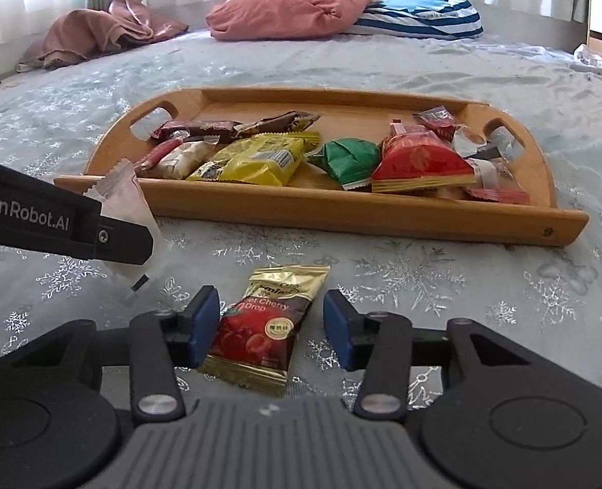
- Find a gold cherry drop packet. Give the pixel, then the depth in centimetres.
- column 263, row 328, 13.2 cm
